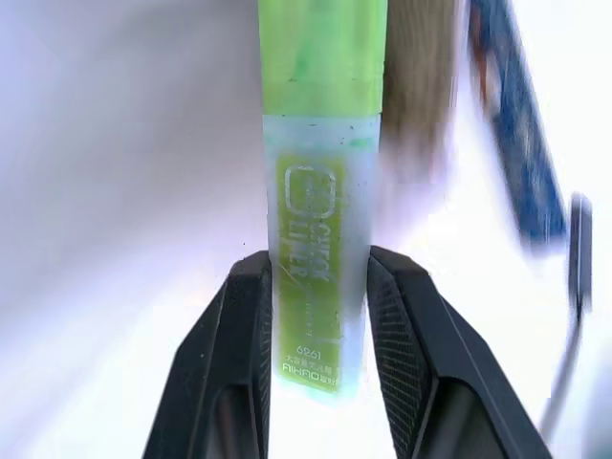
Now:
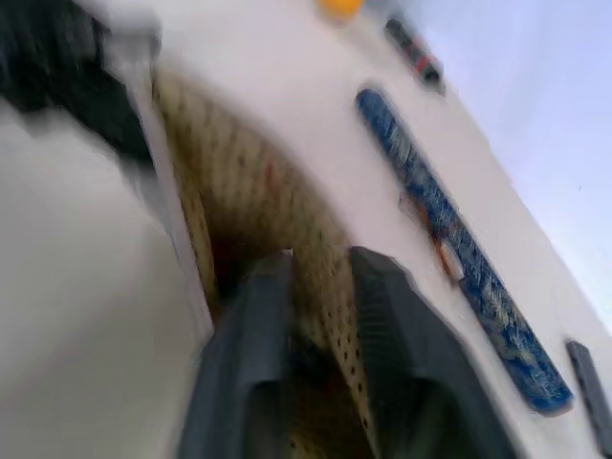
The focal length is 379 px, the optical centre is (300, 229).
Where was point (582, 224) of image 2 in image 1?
out of view
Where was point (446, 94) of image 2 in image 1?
out of view
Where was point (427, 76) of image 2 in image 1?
out of view
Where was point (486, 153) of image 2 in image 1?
out of view
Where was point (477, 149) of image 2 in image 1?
out of view
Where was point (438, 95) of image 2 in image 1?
out of view
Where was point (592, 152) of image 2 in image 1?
out of view
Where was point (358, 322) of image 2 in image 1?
on the gripper
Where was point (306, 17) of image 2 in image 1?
out of view
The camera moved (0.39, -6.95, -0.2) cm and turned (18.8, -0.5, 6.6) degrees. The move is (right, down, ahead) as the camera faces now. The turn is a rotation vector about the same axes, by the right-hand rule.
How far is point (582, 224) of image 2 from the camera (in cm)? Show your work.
In image 1: out of view, so can't triangulate
Depth ~ 51.7 cm
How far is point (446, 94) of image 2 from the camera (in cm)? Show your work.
In image 1: out of view, so can't triangulate
Depth ~ 59.1 cm
